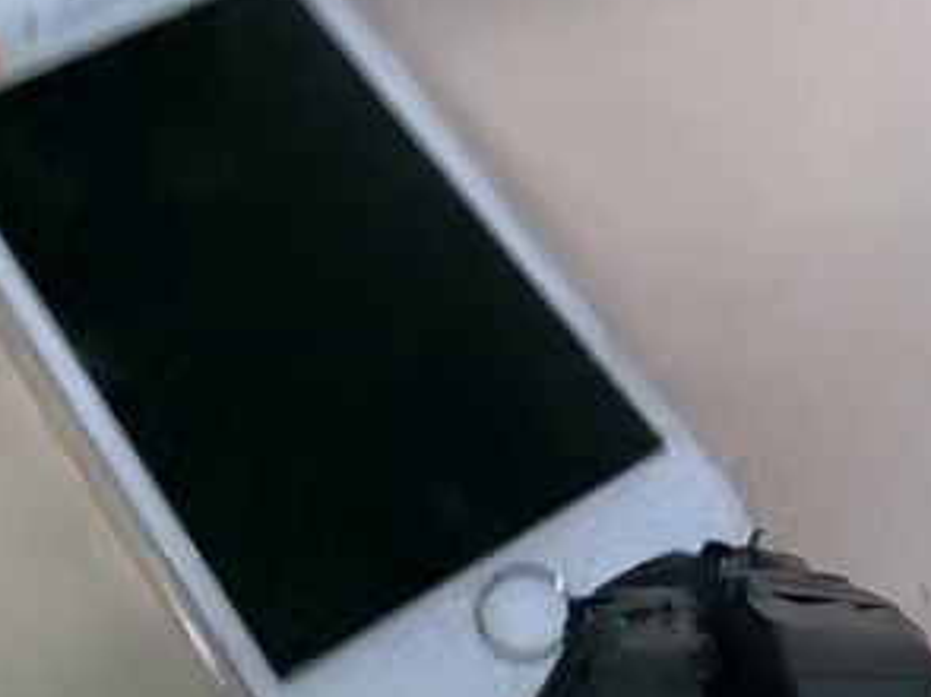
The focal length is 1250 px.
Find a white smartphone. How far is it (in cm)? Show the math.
Position in the image: (353, 413)
Opposite edges: (84, 462), (474, 158)
Span in pixels = √((474 − 84)² + (462 − 158)²) = 494 px
Actual span ≈ 6.3 cm
Distance = focal length × actual span / span in pixels = 1250 × 6.3 / 494 = 15.9 cm
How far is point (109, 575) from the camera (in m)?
0.14
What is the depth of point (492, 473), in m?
0.15
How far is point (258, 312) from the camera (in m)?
0.15
